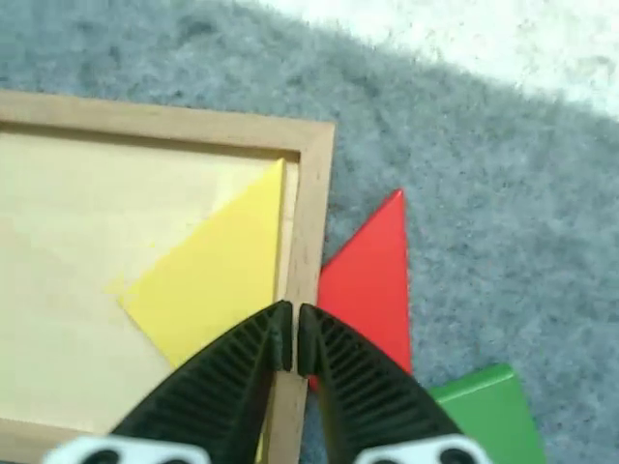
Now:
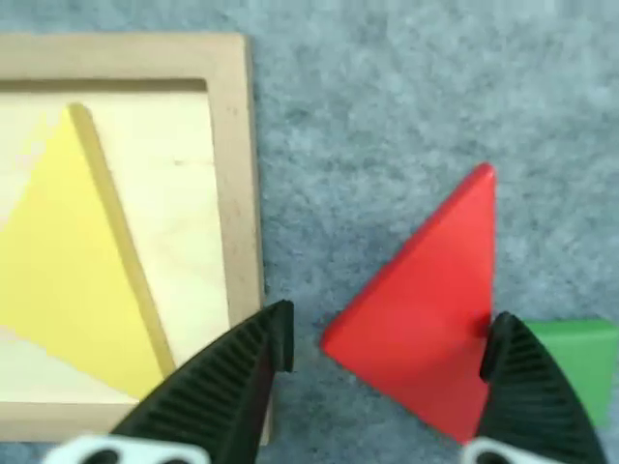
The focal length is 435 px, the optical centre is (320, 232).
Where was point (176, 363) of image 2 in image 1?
hidden
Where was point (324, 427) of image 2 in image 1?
out of view
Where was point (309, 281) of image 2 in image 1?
hidden
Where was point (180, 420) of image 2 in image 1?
on the gripper
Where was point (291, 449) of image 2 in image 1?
out of view
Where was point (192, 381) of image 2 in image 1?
on the gripper
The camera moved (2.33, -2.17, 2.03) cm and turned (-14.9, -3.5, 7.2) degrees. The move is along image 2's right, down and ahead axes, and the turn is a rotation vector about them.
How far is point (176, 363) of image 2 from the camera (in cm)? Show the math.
Same point in image 1: hidden, so can't triangulate
Depth by eye ≈ 13.4 cm
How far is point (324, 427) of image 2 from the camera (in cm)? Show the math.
Same point in image 1: out of view, so can't triangulate
Depth by eye ≈ 14.4 cm
